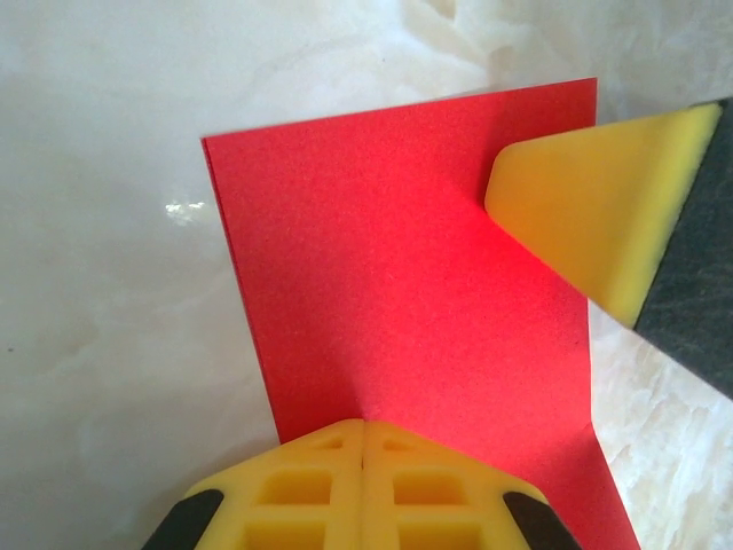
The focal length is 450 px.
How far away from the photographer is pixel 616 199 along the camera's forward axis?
62 millimetres

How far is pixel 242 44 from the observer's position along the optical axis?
0.217 ft

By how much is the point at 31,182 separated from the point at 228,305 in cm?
3.1

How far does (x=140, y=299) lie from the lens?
66mm

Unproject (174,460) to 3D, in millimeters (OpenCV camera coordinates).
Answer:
(-30, 30, 74)

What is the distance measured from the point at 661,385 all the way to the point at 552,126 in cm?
12.1

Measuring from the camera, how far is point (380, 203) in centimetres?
8.5

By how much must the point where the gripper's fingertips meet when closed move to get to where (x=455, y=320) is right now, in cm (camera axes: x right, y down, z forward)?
(2.1, -2.5, 0.7)

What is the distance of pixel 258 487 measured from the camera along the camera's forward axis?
66 millimetres

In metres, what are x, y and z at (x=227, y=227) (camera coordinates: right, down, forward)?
(-0.021, -0.008, 0.070)

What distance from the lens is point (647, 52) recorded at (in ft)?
0.400

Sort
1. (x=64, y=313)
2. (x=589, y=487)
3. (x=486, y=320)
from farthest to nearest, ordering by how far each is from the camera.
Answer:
1. (x=589, y=487)
2. (x=486, y=320)
3. (x=64, y=313)

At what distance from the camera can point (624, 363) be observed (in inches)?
5.91

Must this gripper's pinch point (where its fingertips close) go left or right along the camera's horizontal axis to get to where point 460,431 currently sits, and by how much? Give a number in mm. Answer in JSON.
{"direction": "right", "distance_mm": 24}

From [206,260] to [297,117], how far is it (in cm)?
2.7

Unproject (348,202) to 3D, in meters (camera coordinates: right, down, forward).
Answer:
(-0.002, -0.014, 0.081)

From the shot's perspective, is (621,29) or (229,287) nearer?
(229,287)

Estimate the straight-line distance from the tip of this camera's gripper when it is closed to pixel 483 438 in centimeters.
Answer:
3.8

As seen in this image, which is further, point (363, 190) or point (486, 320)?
point (486, 320)

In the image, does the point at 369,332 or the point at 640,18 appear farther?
the point at 640,18

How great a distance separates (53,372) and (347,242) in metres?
0.049

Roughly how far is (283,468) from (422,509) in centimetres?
2.3

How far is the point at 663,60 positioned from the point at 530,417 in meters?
0.108

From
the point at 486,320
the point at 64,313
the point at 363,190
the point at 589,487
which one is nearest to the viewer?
the point at 64,313

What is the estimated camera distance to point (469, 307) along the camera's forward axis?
0.336 ft

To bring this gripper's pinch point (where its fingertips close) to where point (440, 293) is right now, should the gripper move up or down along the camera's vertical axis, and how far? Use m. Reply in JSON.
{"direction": "up", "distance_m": 0.031}

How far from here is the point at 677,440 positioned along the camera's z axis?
190 millimetres
